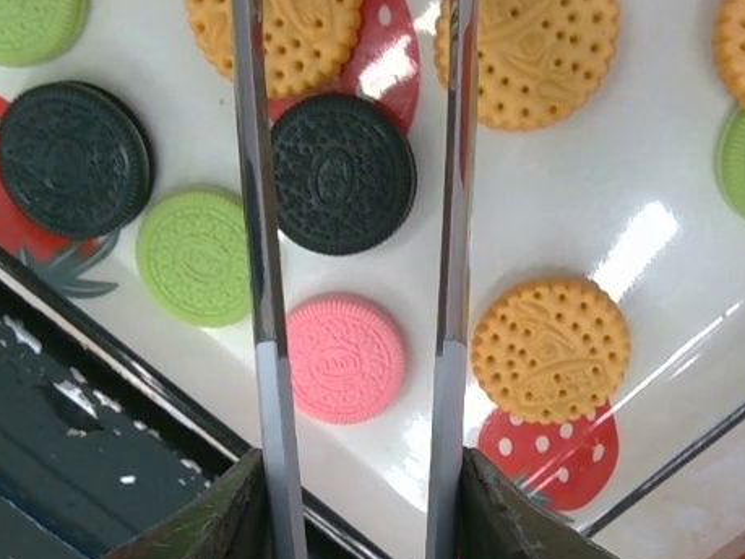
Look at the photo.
In normalised coordinates running from -1 at the left edge to +1 at the right edge, is the orange cookie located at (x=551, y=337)'s horizontal coordinate negative or positive?
positive
Sharing only one half of the picture, left or right, which half would mostly leave out the orange cookie?
left
